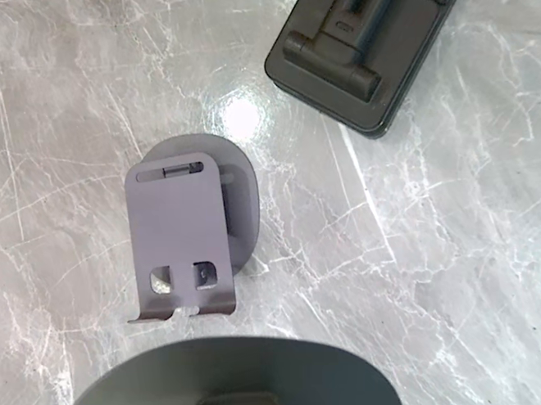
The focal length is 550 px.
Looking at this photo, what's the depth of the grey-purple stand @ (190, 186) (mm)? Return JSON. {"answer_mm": 300}
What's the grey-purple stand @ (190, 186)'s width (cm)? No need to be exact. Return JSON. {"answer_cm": 7}
